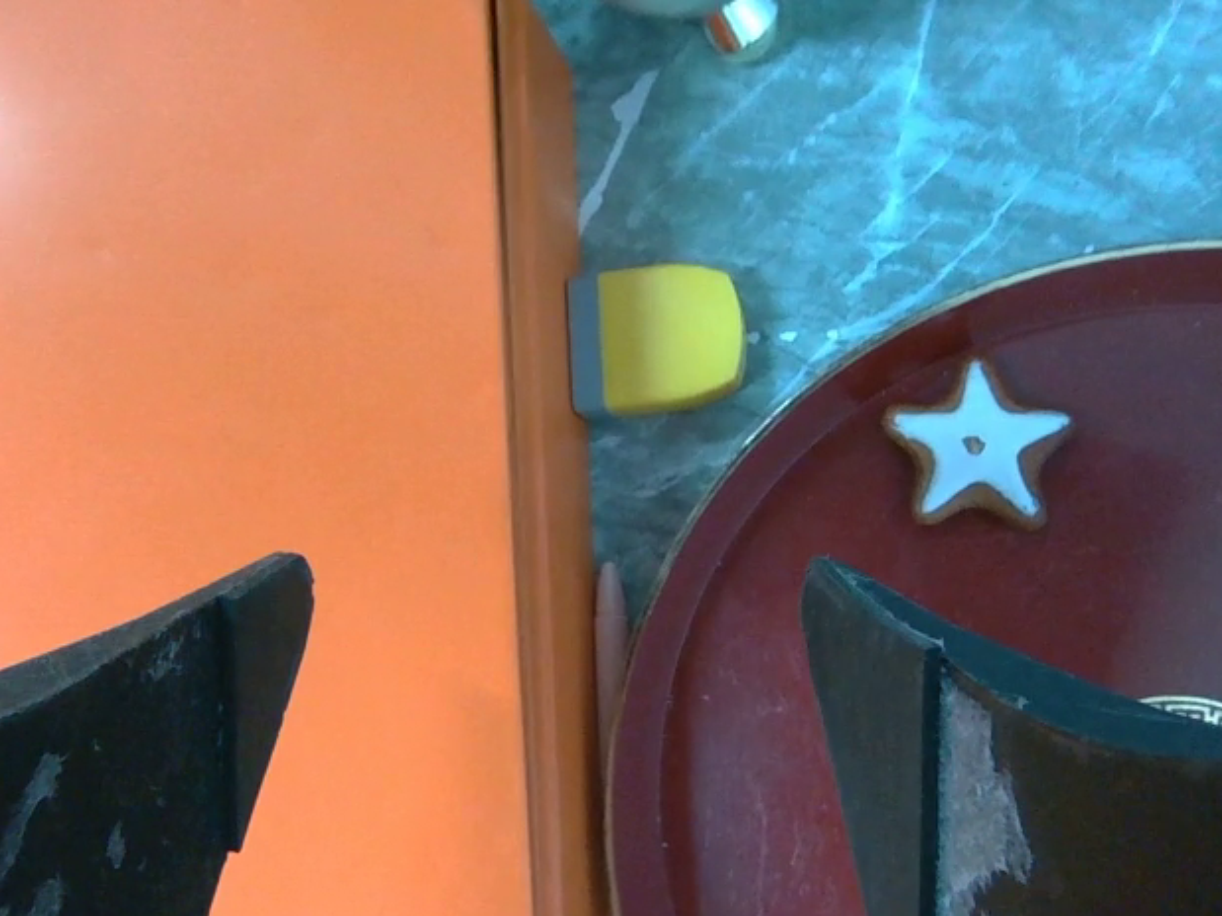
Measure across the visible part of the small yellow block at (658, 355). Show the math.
True size: about 4.4 cm
Edges: (652, 266), (663, 412)
Size in the image = sqrt((663 - 652)^2 + (412 - 266)^2) = 146 px
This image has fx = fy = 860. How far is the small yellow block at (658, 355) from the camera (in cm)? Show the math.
Distance = focal length * true size / size in the image = 860 * 4.4 / 146 = 25.9 cm
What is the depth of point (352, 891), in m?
0.19
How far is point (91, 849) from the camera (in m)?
0.08
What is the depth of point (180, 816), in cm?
10.3
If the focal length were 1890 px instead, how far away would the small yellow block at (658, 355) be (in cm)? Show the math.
Distance = focal length * true size / size in the image = 1890 * 4.4 / 146 = 57.0 cm
